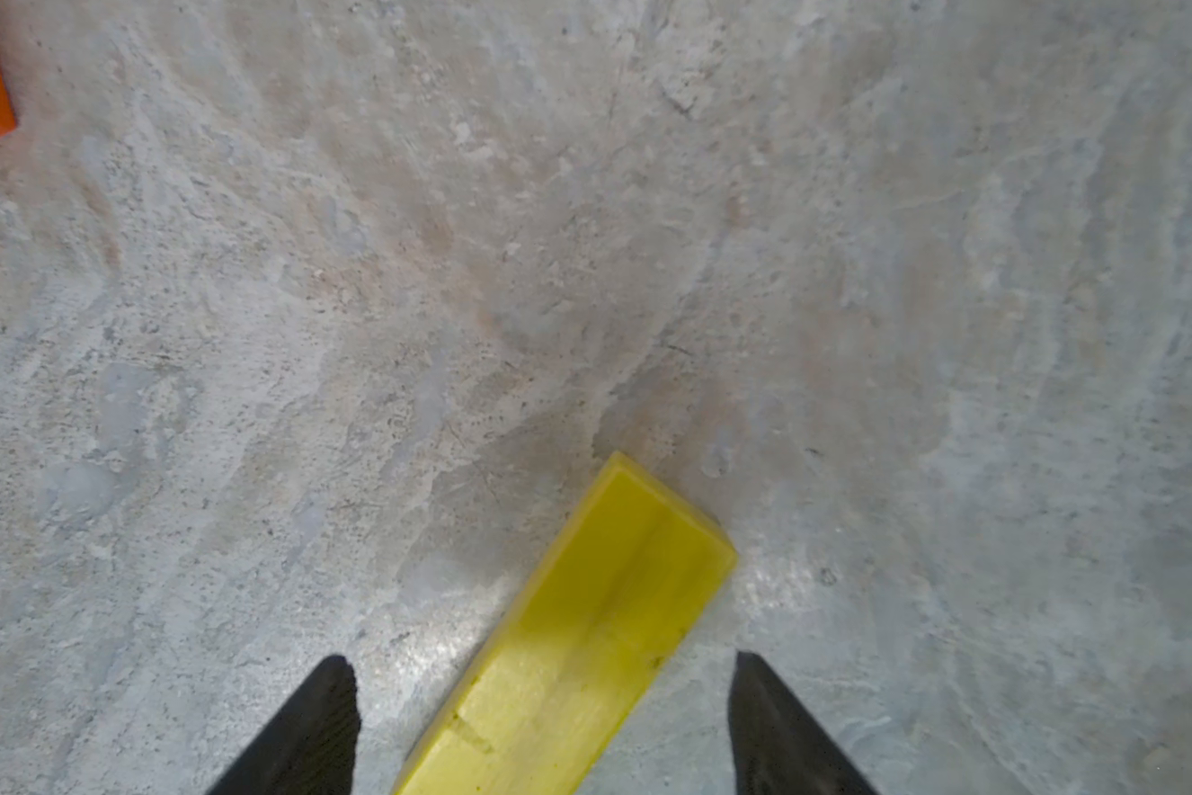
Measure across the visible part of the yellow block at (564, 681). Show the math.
Physical size ≈ 3.1 cm
Edges: (493, 633), (623, 721)
Size in pixels = √((623 - 493)² + (721 - 633)²) = 157 px
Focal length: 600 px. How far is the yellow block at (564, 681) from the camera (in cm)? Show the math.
Distance = focal length × physical size / size in pixels = 600 × 3.1 / 157 = 11.8 cm
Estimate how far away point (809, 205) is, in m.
0.131
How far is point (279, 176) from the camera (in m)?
0.145
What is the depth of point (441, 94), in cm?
13.9
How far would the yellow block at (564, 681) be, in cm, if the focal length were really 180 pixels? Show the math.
Distance = focal length × physical size / size in pixels = 180 × 3.1 / 157 = 3.6 cm
